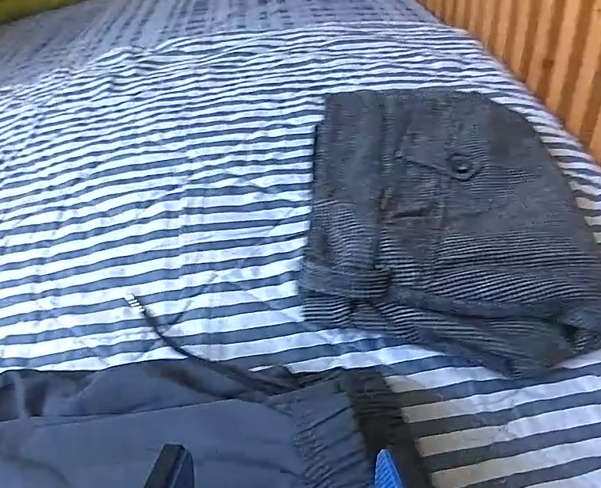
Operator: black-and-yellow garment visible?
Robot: No.
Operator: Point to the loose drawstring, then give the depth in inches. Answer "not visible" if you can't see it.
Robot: (188, 352), 11 inches
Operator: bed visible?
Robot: Yes.
